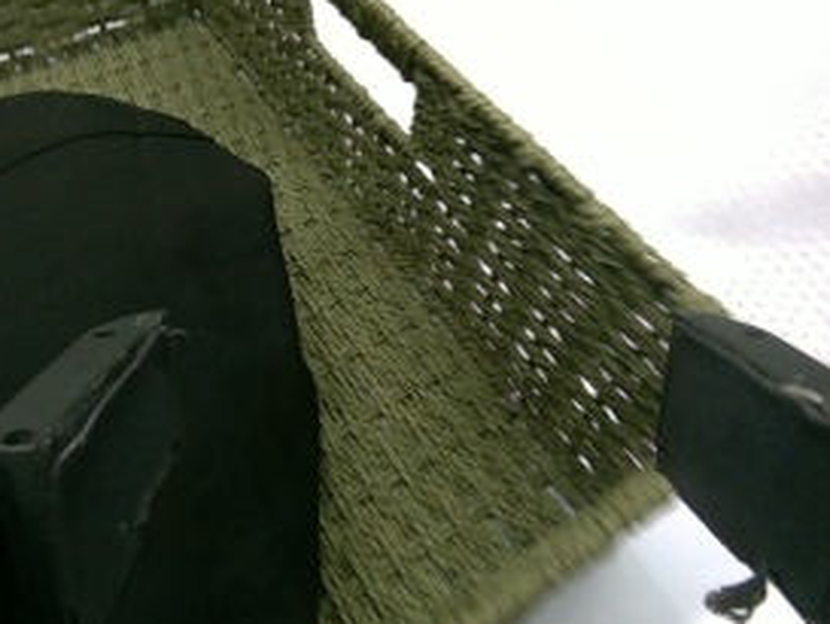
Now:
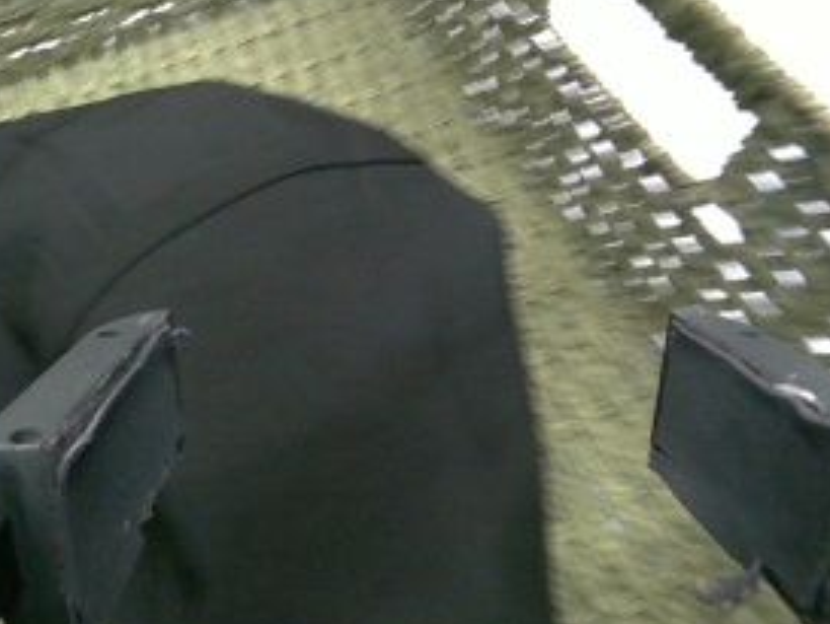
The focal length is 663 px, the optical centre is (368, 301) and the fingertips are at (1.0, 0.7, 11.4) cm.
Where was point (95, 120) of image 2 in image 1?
out of view
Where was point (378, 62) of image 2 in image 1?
[207, 88]
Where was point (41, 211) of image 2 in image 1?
out of view
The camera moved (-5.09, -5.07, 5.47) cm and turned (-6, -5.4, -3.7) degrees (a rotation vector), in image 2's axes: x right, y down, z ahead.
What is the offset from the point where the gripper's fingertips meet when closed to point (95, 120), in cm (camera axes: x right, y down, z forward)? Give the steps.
Match in image 1: out of view, so can't triangulate
Depth by eye ≈ 22.2 cm
Right of the camera = (x − centre x) × depth / focal length = (95 − 368) × 22.2 / 663 = -9.1 cm
Down from the camera = (y − centre y) × depth / focal length = (120 − 301) × 22.2 / 663 = -6.1 cm
Offset = (right, down, depth) − fingertips = (-9.1, -6.1, 22.2) − (1.0, 0.7, 11.4) = (-10.1, -6.8, 10.8) cm
Would closing now pinch that exact spot? no
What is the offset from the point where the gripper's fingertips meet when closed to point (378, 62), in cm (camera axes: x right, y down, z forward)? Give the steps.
Match in image 1: (207, 88)
Lens distortion: small
Without the rotation = (207, 88) rotated by (6, 5.4, 3.7) degrees = (283, 5)
Disparity in x = 283 − 378 = -95 px
Pixels from centre = 283 − 368 = -85 px
Depth = (focal length × move right − pixels from centre × move ahead) / disparity = (663 × (-5.09) − (-85) × 5.47) / (-95) = (-3374.67 − (-464.95)) / (-95) = -2909.72 / (-95) = 30.6 cm
Right of the camera = (x − centre x) × depth / focal length = (378 − 368) × 30.6 / 663 = 0.5 cm
Down from the camera = (y − centre y) × depth / focal length = (62 − 301) × 30.6 / 663 = -11.0 cm
Offset = (right, down, depth) − fingertips = (0.5, -11.0, 30.6) − (1.0, 0.7, 11.4) = (-0.5, -11.7, 19.2) cm
Would closing now pinch that exact spot? no
